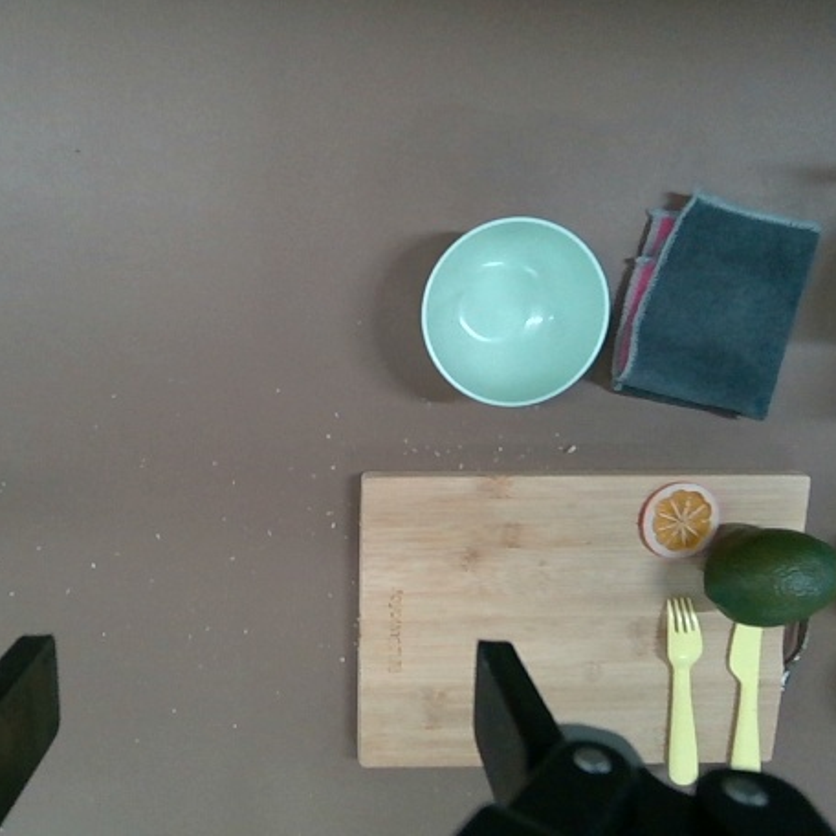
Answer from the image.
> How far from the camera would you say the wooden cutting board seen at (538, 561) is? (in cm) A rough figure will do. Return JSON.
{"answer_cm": 52}
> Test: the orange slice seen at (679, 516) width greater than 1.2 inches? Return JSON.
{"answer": true}
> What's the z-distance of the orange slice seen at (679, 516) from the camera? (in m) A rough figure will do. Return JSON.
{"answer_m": 0.51}
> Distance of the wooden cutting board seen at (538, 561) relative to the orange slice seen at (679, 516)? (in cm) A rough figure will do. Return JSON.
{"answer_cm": 11}
